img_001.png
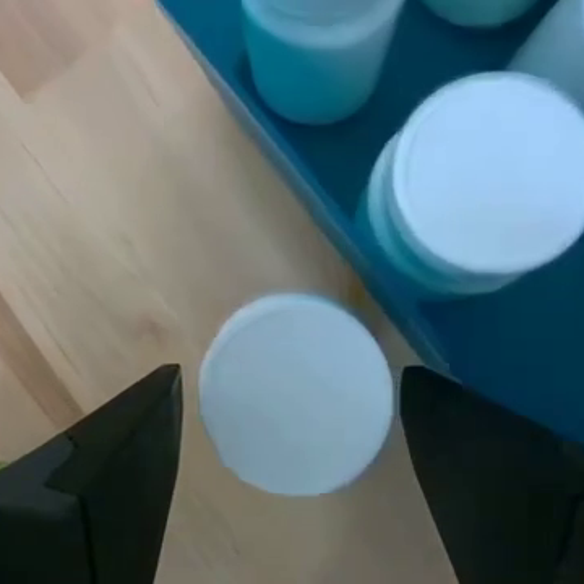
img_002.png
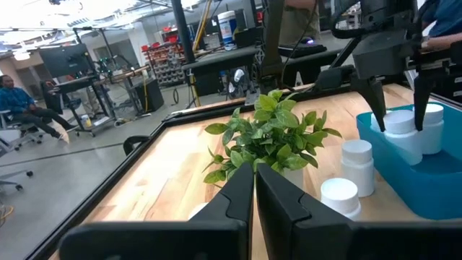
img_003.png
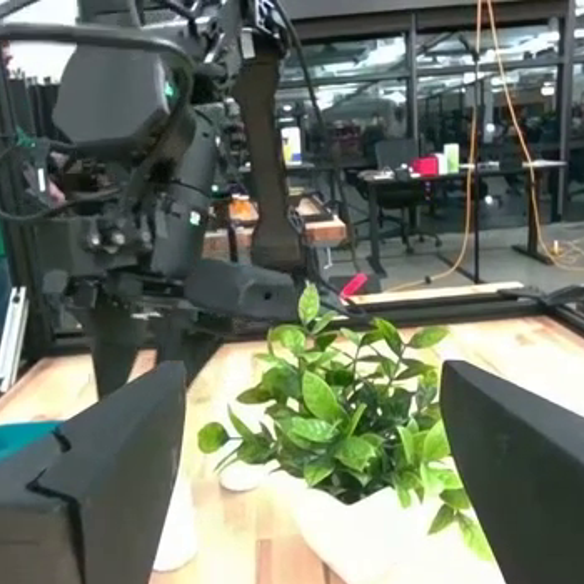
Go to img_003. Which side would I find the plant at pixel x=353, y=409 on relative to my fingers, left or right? right
